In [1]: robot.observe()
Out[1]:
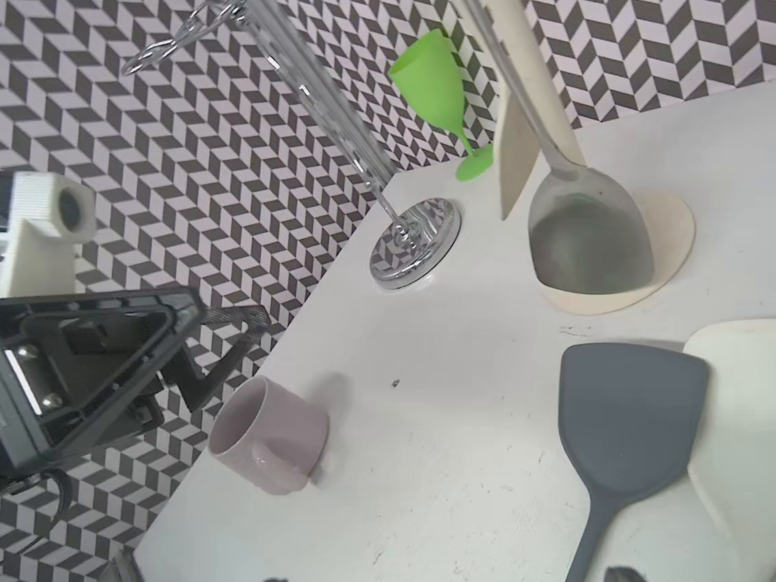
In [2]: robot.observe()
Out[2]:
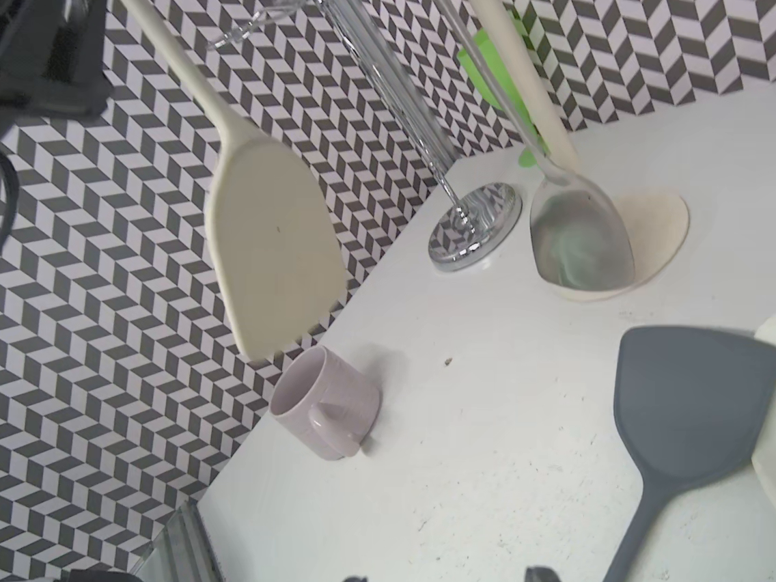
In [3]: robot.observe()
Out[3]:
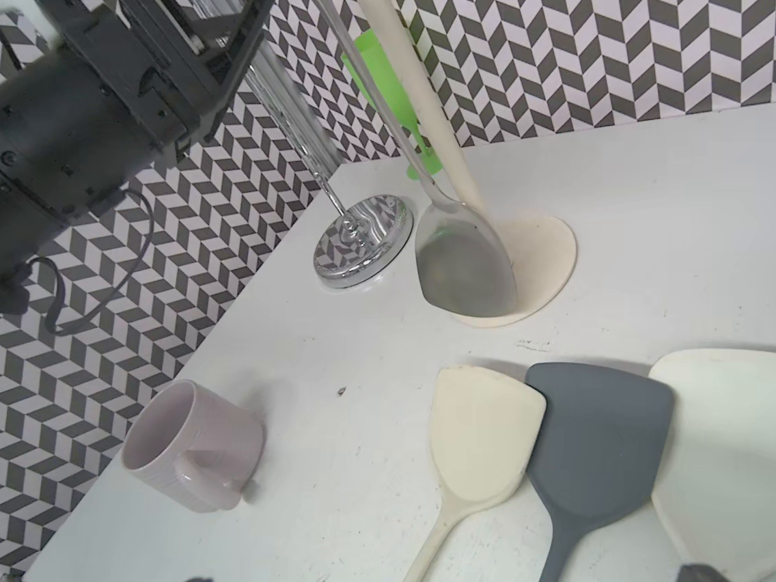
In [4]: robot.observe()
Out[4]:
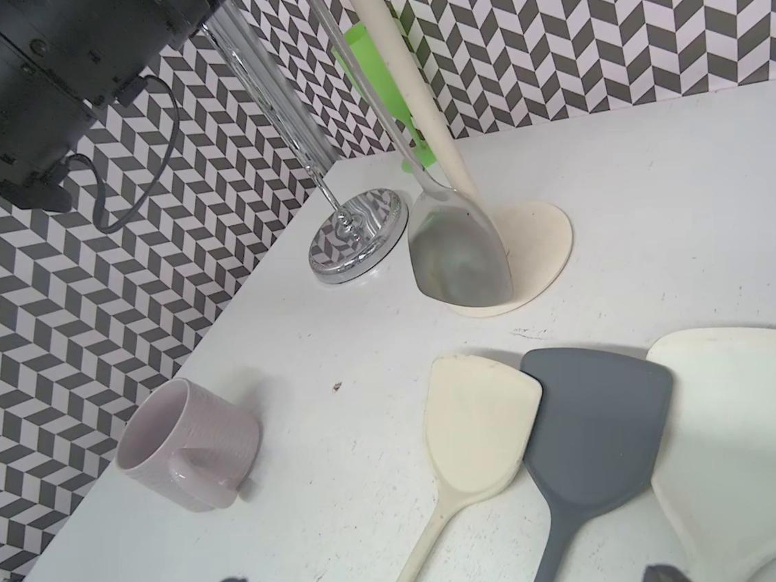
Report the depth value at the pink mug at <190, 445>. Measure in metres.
It's 0.404 m away.

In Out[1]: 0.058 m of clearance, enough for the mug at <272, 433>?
no

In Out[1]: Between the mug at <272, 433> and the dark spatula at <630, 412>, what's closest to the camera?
Pretty sure it's the dark spatula.

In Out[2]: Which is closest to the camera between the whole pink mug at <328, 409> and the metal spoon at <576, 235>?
The metal spoon is closer.

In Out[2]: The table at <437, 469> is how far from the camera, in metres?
Looks like 0.408 m.

